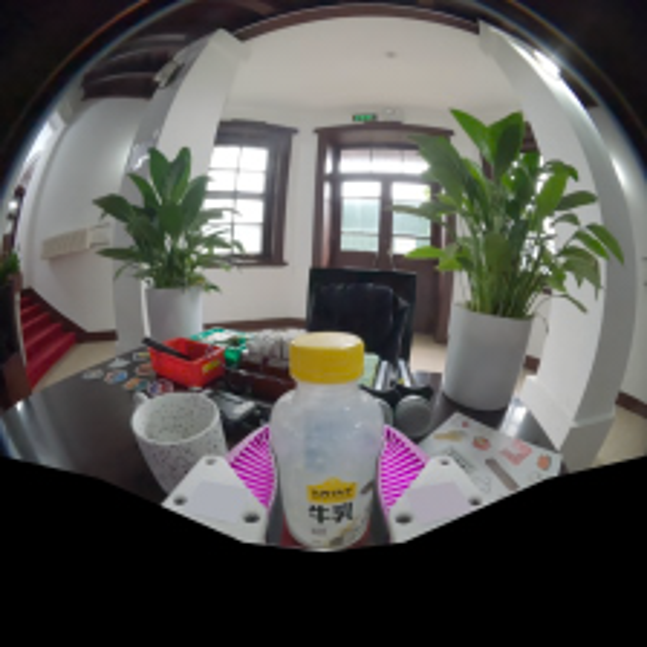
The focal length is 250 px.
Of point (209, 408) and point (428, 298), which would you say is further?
point (428, 298)

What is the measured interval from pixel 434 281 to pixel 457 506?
139.65 inches

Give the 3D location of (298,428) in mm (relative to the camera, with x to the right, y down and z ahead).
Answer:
(-10, 44, 98)

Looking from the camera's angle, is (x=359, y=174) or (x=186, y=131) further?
(x=359, y=174)

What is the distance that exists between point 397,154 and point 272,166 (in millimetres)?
1816

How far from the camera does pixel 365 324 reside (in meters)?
0.851

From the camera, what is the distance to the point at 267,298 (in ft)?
11.195

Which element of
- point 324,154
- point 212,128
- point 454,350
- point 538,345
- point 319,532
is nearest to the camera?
point 319,532

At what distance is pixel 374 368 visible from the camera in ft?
1.379

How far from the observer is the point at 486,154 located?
33.8 centimetres

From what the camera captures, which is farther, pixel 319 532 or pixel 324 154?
pixel 324 154

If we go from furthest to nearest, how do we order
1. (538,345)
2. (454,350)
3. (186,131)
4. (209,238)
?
(538,345), (186,131), (209,238), (454,350)

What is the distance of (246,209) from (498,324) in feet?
11.422

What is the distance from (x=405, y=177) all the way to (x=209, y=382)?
144.29 inches

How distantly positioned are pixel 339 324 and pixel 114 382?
0.726 metres

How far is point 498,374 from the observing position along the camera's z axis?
319 millimetres

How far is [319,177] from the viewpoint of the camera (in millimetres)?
3057

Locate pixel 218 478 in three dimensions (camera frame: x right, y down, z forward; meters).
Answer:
(-0.042, 0.062, 0.080)

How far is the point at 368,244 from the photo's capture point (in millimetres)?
3443

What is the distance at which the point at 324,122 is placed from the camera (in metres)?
2.804

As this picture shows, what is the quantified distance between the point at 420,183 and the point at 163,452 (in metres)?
3.832

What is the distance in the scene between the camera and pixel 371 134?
108.13 inches

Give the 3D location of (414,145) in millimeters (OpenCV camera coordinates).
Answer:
(1329, -2601, 2862)
